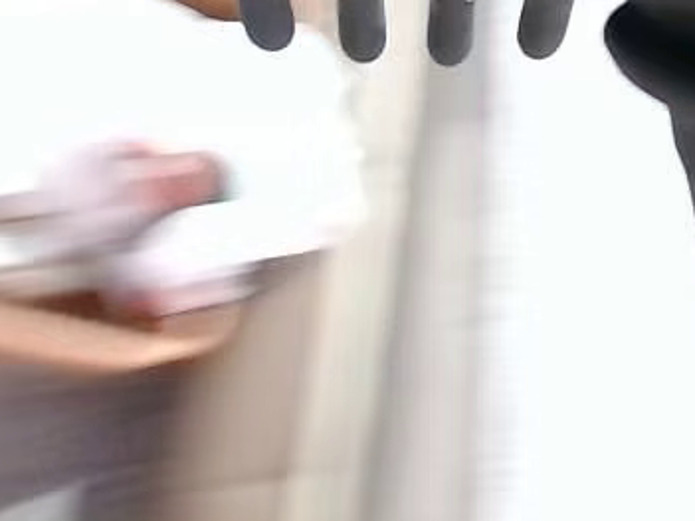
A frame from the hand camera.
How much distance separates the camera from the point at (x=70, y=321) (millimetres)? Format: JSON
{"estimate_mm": 463}
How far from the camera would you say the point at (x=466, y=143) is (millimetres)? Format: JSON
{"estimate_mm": 470}
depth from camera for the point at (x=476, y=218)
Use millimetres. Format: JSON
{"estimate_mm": 440}
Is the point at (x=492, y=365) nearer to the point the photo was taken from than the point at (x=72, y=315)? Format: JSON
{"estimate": true}
